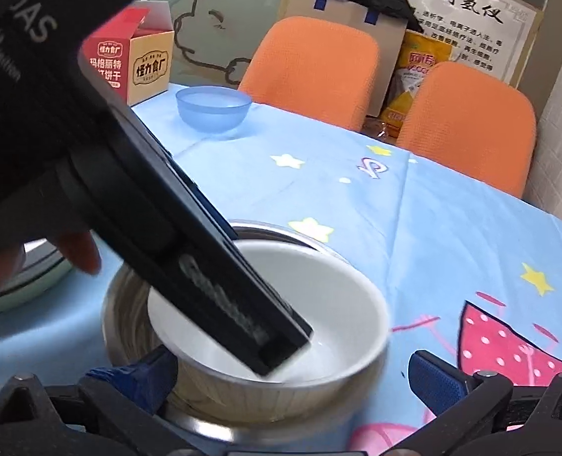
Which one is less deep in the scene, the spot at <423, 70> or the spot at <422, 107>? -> the spot at <422, 107>
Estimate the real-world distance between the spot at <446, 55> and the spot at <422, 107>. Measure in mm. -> 475 millimetres
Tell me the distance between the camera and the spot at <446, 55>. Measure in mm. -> 1152 millimetres
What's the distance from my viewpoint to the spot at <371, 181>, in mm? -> 431 millimetres
